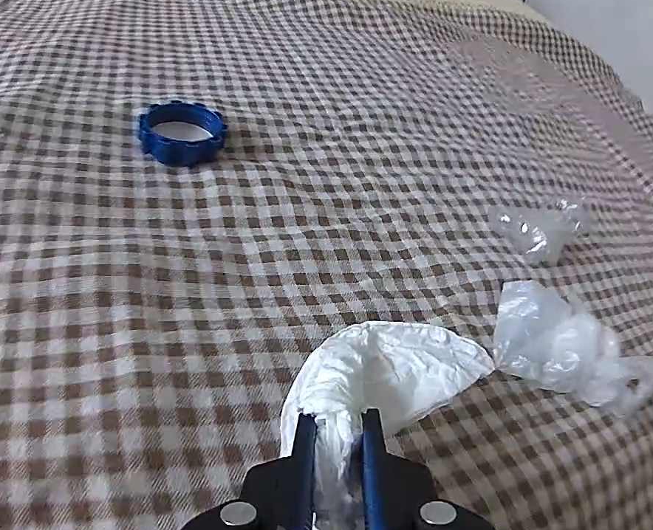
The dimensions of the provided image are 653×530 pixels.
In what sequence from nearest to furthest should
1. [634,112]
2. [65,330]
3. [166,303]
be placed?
[65,330]
[166,303]
[634,112]

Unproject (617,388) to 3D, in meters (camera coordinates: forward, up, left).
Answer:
(0.185, -0.057, -0.144)

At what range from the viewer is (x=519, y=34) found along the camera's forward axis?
2.087ft

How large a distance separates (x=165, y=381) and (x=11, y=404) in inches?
2.19

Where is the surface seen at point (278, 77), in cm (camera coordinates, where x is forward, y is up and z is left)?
(34.5, 15.2, 3.9)

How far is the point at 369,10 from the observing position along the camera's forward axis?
47.9cm

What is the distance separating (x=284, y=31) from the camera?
0.418m

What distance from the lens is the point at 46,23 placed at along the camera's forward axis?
335 mm

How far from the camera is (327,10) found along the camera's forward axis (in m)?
0.467

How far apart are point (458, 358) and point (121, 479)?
0.373 feet

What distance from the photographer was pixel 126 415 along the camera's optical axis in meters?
0.130

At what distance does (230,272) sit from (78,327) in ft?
0.232

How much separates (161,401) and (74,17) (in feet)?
1.381

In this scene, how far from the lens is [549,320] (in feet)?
0.639

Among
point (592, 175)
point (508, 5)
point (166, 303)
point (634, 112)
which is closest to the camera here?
point (166, 303)

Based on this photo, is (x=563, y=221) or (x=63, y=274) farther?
(x=563, y=221)

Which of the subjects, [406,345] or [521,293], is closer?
[406,345]

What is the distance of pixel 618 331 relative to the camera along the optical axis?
0.811ft

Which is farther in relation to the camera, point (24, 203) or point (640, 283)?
point (640, 283)

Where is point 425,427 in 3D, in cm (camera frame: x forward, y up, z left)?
(16.2, -6.1, -3.8)

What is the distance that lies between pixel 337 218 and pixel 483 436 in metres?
0.137

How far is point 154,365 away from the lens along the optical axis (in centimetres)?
14.7

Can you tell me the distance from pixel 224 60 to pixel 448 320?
28.1 cm
